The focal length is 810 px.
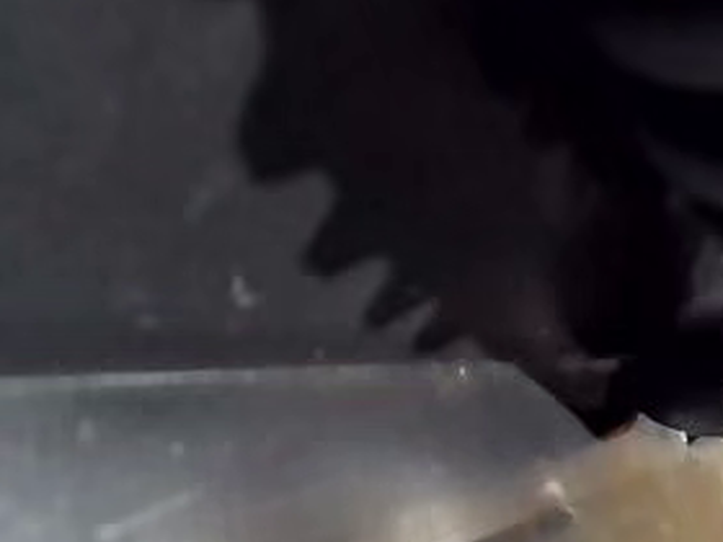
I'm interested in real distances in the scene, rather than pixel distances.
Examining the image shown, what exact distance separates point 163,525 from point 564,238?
0.192 feet

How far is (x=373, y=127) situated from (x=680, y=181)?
0.106 feet

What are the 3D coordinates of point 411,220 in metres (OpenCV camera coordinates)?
(0.005, -0.005, 0.087)

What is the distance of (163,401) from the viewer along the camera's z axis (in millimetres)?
76

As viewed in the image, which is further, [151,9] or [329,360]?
[329,360]

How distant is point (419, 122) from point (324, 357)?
26 millimetres

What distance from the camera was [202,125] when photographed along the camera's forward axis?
0.228 ft

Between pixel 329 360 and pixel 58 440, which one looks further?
pixel 329 360

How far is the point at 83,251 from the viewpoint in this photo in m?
0.067

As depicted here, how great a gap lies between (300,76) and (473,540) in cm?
5.3

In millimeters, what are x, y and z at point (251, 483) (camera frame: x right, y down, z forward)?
(-11, 20, 76)

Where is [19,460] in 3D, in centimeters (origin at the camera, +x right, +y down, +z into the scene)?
(-2.8, 1.5, 6.4)

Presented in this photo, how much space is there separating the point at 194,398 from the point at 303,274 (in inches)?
0.64

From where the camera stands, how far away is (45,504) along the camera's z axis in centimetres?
6.3

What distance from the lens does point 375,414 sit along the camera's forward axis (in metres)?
0.091

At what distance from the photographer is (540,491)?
3.99 inches

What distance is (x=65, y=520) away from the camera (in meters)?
0.063

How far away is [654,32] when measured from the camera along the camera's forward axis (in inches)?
2.91

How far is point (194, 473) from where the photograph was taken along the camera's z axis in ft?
0.240
